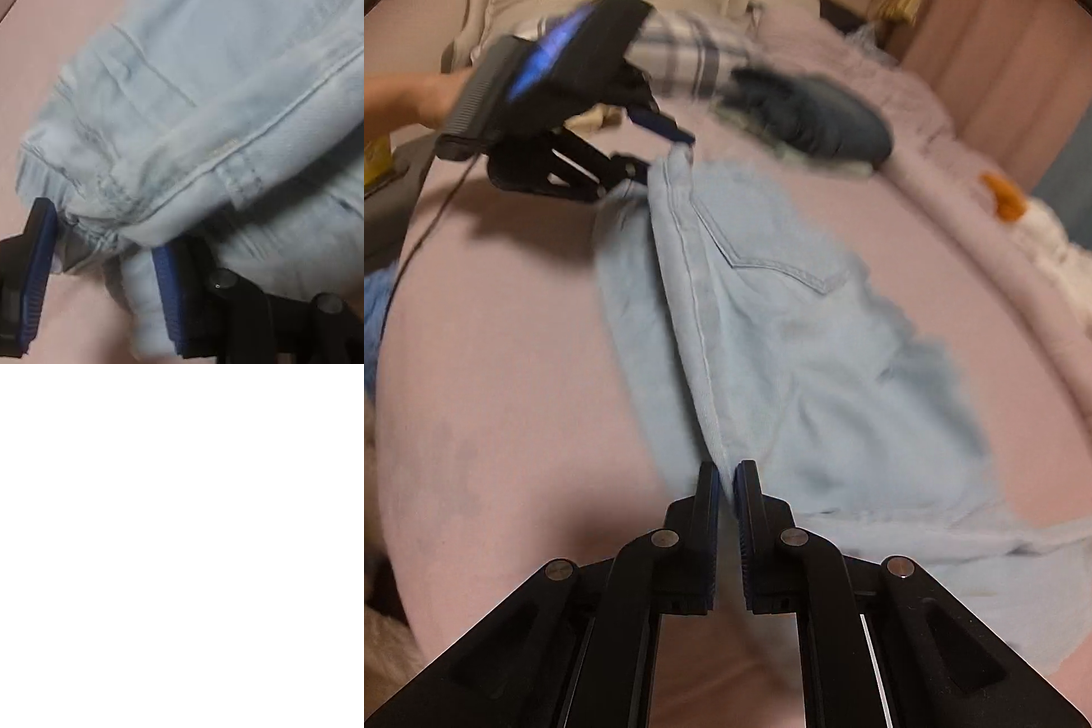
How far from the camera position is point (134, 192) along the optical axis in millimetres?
105

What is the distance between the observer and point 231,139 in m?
0.097

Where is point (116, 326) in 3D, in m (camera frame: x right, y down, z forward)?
(-0.024, 0.061, 0.142)

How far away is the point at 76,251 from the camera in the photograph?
5.18 inches

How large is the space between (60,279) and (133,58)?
114mm

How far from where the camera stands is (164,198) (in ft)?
0.335

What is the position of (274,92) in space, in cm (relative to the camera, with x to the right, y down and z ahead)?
(2.5, -2.3, 9.3)

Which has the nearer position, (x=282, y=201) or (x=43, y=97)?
(x=282, y=201)

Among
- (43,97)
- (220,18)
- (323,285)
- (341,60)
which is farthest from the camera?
(43,97)

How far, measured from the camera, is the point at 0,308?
0.074 meters

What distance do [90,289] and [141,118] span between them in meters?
0.081

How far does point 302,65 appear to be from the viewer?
0.091m

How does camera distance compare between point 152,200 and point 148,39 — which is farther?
point 148,39

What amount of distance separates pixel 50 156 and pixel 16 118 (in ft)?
0.506

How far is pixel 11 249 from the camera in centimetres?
9.3

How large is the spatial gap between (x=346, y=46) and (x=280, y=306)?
0.227ft

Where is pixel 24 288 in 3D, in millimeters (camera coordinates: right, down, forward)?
(-37, 28, 80)

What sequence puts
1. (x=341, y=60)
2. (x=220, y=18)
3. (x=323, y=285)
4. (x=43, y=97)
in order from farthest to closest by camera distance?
(x=43, y=97), (x=220, y=18), (x=323, y=285), (x=341, y=60)

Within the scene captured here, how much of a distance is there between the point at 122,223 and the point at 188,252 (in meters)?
0.024

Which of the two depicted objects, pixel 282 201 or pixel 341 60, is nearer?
pixel 341 60

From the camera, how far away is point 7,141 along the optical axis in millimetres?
263

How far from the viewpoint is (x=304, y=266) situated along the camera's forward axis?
0.122m

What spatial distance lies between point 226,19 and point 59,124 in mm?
88
